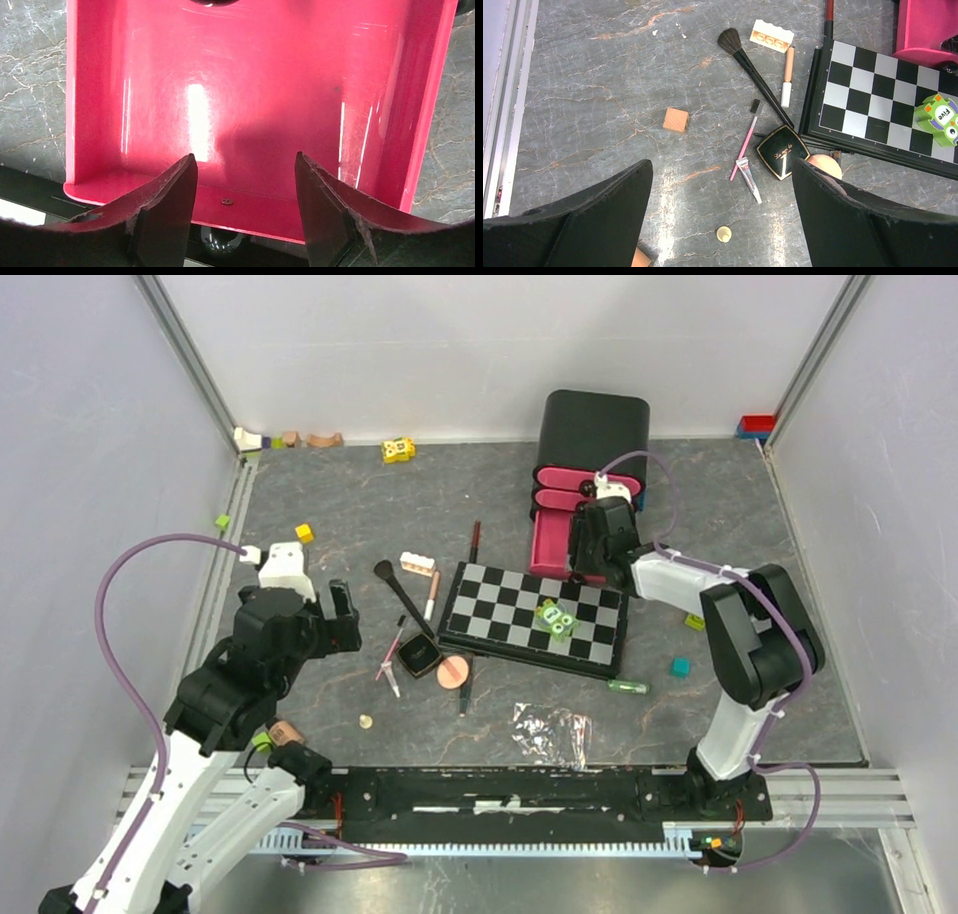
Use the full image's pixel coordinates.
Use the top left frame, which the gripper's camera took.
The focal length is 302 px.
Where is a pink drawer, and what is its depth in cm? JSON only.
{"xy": [261, 63], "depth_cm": 16.5}
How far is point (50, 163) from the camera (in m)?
0.202
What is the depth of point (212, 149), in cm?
17.5
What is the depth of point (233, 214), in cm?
15.0
